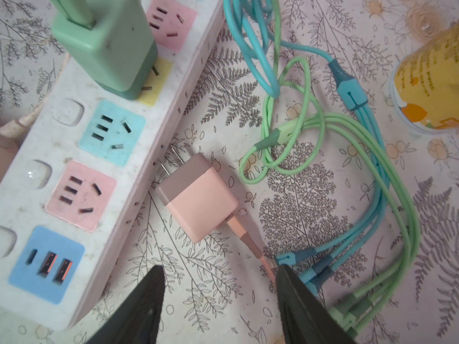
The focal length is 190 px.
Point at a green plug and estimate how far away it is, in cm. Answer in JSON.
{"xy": [101, 30], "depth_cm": 8.6}
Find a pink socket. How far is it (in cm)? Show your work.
Pixel: (82, 192)
Edges: (57, 184), (105, 207)
Apparent size = √((105 - 57)² + (207 - 184)²) = 53 px
Real size ≈ 3.3 cm
Depth = focal length × real size / apparent size = 190 × 3.3 / 53 = 11.8 cm
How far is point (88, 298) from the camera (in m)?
0.120
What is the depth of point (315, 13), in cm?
18.3
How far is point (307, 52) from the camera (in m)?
0.177
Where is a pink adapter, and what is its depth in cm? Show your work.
Pixel: (197, 197)
Edges: (191, 240), (238, 205)
Apparent size = √((238 - 191)² + (240 - 205)²) = 59 px
Real size ≈ 3.8 cm
Depth = focal length × real size / apparent size = 190 × 3.8 / 59 = 12.2 cm
